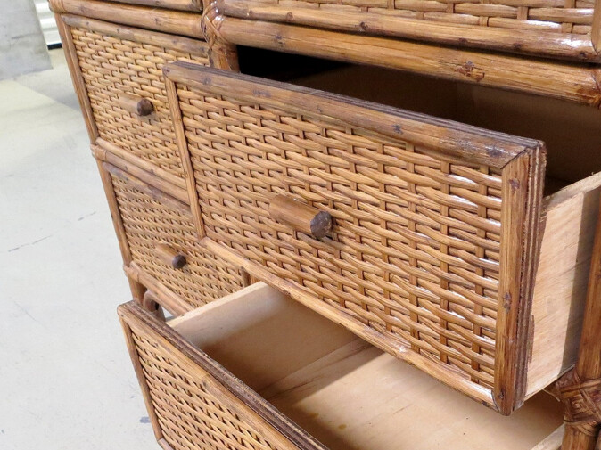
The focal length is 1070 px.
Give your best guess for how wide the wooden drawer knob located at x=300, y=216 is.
1.1 inches
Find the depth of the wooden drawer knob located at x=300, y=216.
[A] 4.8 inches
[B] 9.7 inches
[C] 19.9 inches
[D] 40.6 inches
[D]
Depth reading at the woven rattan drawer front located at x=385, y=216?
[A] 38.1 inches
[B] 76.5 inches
[A]
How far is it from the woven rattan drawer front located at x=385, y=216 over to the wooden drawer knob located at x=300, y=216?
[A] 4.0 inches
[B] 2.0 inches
[A]
